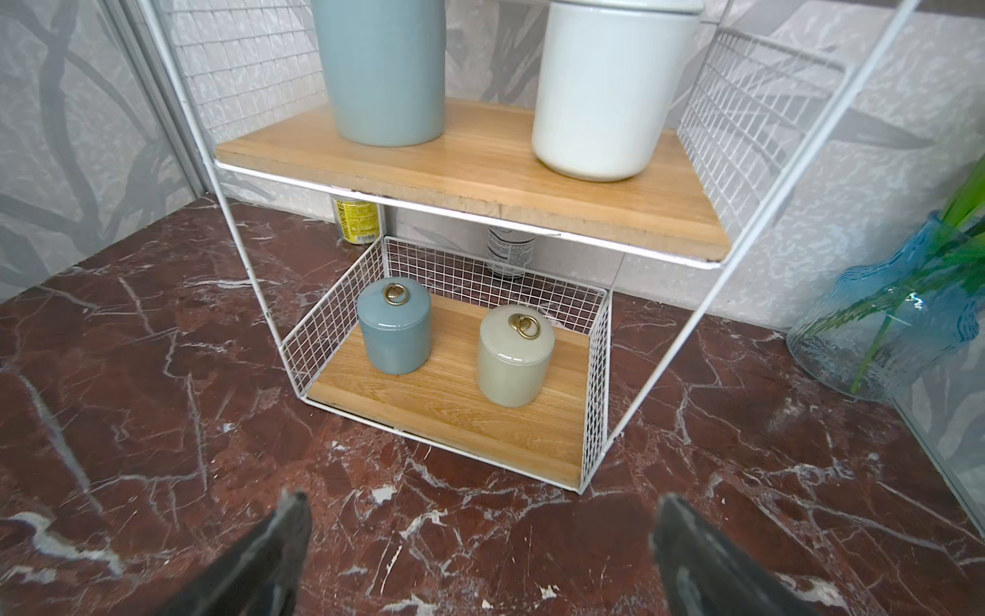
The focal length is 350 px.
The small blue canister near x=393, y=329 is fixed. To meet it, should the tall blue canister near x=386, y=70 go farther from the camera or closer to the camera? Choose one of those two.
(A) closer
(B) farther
B
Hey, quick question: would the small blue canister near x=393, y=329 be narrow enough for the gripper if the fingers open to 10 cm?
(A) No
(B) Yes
B
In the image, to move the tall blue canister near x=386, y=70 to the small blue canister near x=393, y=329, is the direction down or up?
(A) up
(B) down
B
